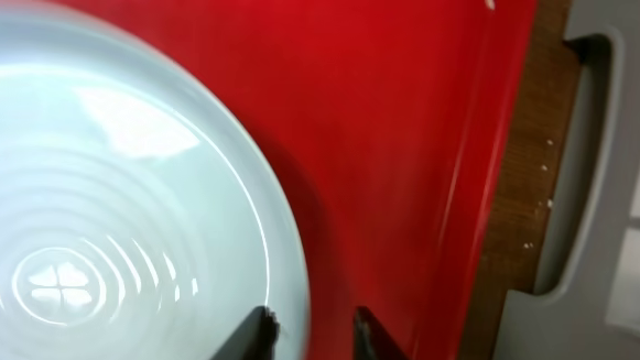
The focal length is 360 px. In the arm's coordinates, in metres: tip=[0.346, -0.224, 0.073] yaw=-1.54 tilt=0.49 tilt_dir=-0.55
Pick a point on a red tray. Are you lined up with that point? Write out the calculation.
Red tray: pixel (366, 84)
Going straight down, the gripper lands at: (271, 269)
Error right in the picture: about 0.050 m
Error up in the picture: about 0.088 m
Picture right, in the arm's axes = (cos(yaw), sin(yaw)) = (cos(-1.54), sin(-1.54)) = (0.031, -1.000)
Picture up, in the arm's axes = (-sin(yaw), cos(yaw)) = (1.000, 0.031)
Move = error right * picture right + error up * picture up = 0.050 * (0.031, -1.000) + 0.088 * (1.000, 0.031) = (0.090, -0.047) m
Goal = tip + move = (0.346, -0.224) + (0.090, -0.047) = (0.436, -0.271) m
Distance to move = sqrt(0.090^2 + (-0.047)^2) = 0.102 m
Lined up (within 0.02 m)? 0.102 >= 0.02, so no
